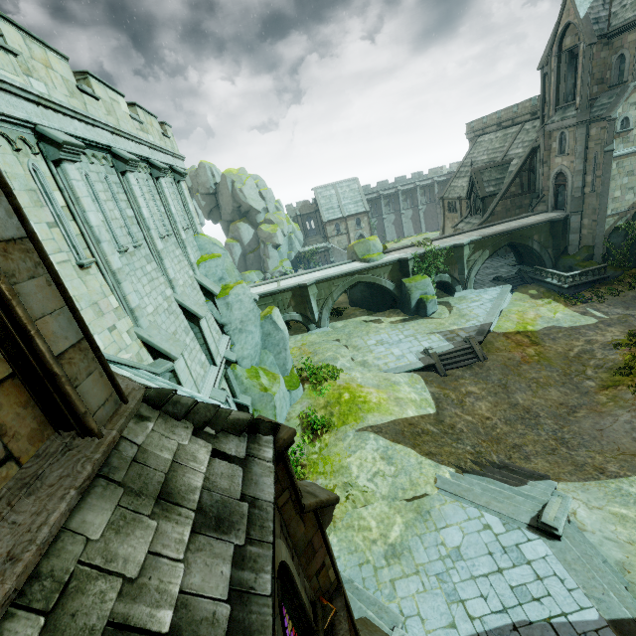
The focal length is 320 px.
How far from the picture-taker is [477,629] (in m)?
9.02

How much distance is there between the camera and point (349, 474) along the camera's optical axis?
14.2m

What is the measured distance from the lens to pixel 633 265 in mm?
27297

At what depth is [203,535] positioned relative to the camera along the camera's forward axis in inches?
106

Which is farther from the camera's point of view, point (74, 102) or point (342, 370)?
point (342, 370)

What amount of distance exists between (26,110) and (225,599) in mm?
9573

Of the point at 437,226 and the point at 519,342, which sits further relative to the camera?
the point at 437,226

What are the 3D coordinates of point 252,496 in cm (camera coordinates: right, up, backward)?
(-68, -185, -330)

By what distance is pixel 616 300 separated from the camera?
25234 millimetres

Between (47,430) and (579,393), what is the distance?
23.3 metres

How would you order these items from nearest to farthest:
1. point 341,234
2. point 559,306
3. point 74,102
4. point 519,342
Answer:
point 74,102
point 519,342
point 559,306
point 341,234

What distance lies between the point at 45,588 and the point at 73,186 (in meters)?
8.66

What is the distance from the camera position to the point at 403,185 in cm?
6188

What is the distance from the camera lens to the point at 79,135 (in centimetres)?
845

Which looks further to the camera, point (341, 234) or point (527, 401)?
point (341, 234)

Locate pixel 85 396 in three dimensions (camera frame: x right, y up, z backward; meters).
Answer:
(-2.02, -0.68, -2.77)

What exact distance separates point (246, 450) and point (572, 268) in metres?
35.4

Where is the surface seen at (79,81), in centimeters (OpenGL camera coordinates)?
(-742, 733, -988)

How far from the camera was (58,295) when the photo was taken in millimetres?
2750

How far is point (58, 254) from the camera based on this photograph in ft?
22.7

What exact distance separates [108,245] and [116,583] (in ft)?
27.8

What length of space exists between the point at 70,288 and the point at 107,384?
5365mm

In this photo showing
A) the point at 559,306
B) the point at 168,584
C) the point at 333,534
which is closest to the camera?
the point at 168,584
